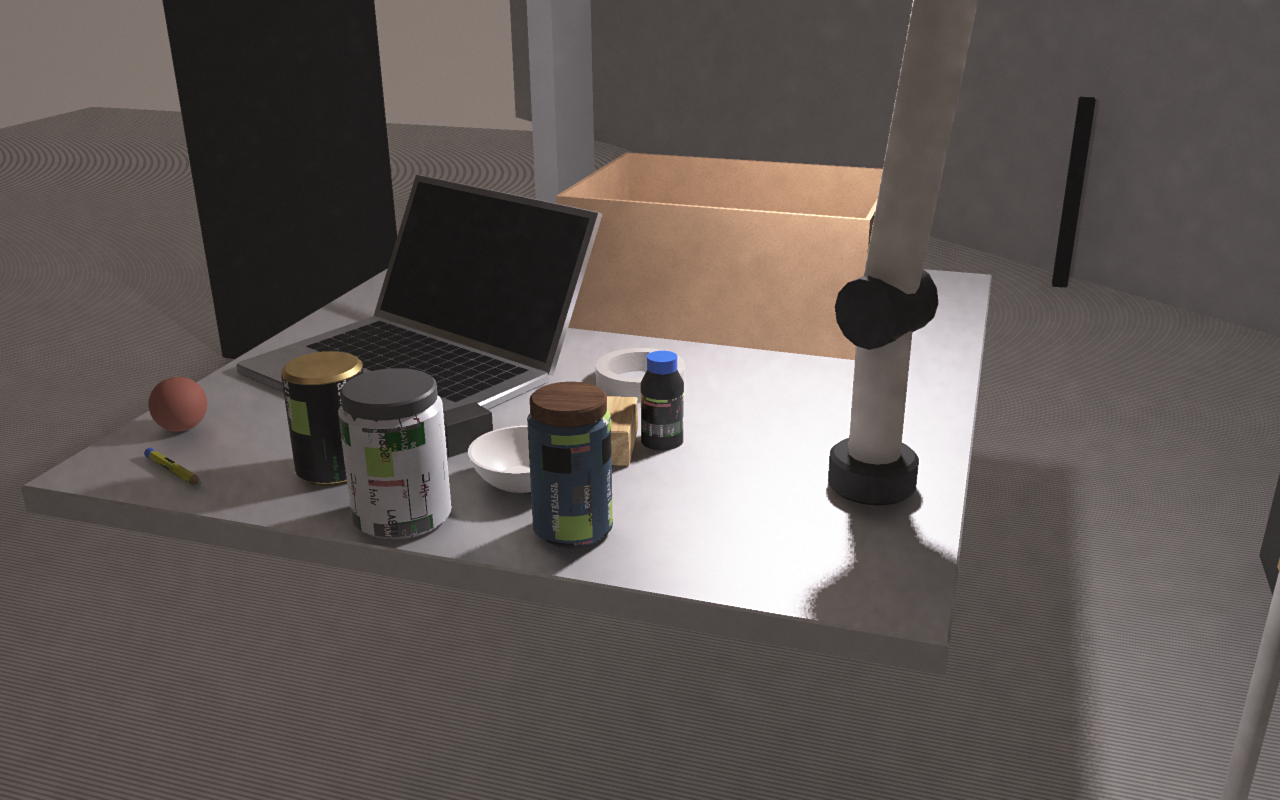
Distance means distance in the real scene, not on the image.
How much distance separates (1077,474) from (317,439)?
1.818m

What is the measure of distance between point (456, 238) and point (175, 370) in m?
1.837

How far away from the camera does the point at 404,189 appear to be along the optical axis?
15.487 ft

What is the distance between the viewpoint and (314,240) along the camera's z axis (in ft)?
9.206

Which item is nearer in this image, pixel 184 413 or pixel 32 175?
pixel 184 413

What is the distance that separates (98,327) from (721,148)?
2.603 meters

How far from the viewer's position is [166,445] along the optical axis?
3.818 ft

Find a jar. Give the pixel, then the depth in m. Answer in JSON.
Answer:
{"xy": [570, 464], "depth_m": 0.938}

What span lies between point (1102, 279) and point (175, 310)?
2.794m

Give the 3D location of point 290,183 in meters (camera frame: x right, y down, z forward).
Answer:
(-0.841, -0.521, 2.763)

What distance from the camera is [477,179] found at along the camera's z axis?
15.982ft

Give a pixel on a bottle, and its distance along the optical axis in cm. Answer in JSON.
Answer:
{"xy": [662, 402], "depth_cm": 112.3}

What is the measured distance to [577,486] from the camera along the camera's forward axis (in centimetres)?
94.7

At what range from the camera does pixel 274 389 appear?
4.238 feet

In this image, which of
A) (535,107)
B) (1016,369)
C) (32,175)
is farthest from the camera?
(32,175)

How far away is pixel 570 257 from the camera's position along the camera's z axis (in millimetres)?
1306

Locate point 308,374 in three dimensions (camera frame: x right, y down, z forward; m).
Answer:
(-0.302, -0.023, 1.046)

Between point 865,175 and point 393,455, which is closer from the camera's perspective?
point 393,455

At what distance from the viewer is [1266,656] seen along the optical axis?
1315 mm
